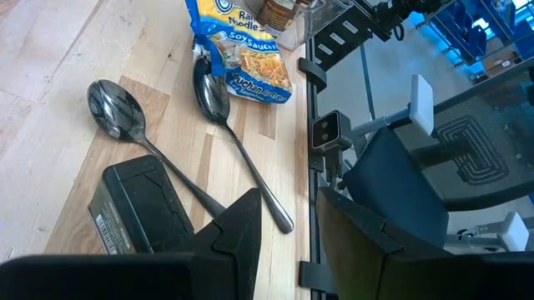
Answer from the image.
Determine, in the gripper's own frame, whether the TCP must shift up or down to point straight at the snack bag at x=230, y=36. In the end effector's frame, pointing straight at the snack bag at x=230, y=36 requires the gripper to move up.
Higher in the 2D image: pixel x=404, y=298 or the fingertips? In the 2D image, the fingertips appear higher than pixel x=404, y=298.
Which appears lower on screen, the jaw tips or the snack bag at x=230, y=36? In the picture, the jaw tips appear lower than the snack bag at x=230, y=36.
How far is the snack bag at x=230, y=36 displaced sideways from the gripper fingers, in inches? Taken left-right from the claw, the snack bag at x=230, y=36 is located 2.1 inches left.
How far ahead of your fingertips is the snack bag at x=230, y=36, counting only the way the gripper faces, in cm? Moving straight along its axis, the tool tip reaches the level of the snack bag at x=230, y=36 after 22.4 centimeters.
